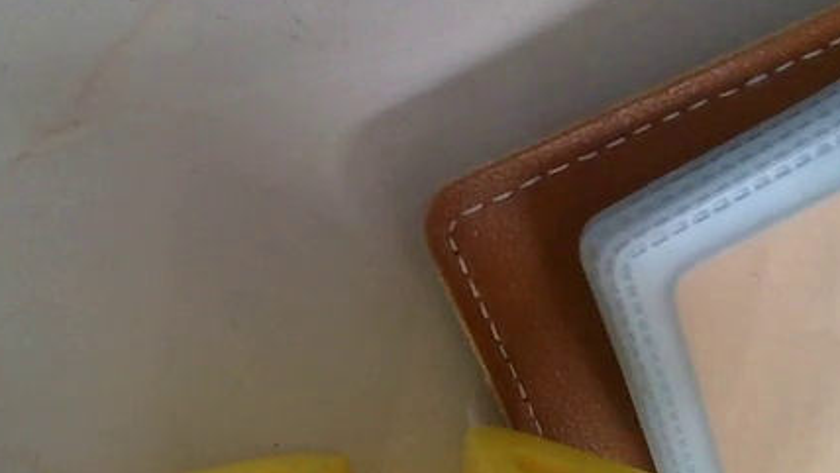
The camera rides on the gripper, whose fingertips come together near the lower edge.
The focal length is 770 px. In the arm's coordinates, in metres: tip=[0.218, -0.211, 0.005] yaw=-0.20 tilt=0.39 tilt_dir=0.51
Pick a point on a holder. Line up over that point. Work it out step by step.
Holder: pixel (528, 295)
Spot straight below the gripper: (394, 462)
Error right in the image ≈ 0.012 m
Error up in the image ≈ 0.024 m
Image right, in the arm's axes = (cos(yaw), sin(yaw)) = (cos(-0.20), sin(-0.20)) = (0.980, -0.199)
Image up, in the arm's axes = (-sin(yaw), cos(yaw)) = (0.199, 0.980)
Move = error right × image right + error up × image up = 0.012 × (0.980, -0.199) + 0.024 × (0.199, 0.980) = (0.017, 0.021) m
Target = tip + move = (0.218, -0.211) + (0.017, 0.021) = (0.235, -0.190) m
Distance to move = √(0.017² + 0.021²) = 0.027 m
Lined up before moving (within 0.02 m)? 0.027 ≥ 0.02, so no
